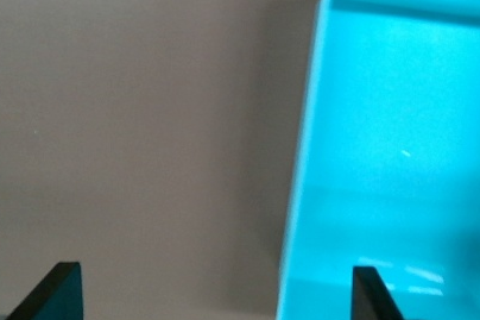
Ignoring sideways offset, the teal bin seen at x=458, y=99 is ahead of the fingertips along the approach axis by 26.9 centimeters.
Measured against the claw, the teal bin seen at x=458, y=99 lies right.
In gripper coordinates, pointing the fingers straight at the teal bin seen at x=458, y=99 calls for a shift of 20.7 centimeters to the right and 3.5 centimeters up.
